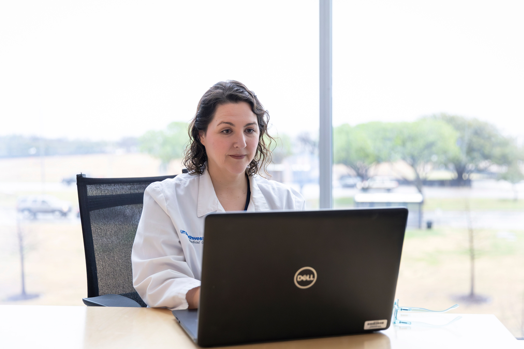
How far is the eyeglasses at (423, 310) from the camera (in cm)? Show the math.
Opposite edges: (394, 301), (458, 306)
Physical size ≈ 16.1 cm
Size in pixels = √((458 - 394)² + (306 - 301)²) = 64 px
Focal length ≈ 390 px
Distance from the camera = focal length × physical size / size in pixels = 390 × 16.1 / 64 = 98.1 cm
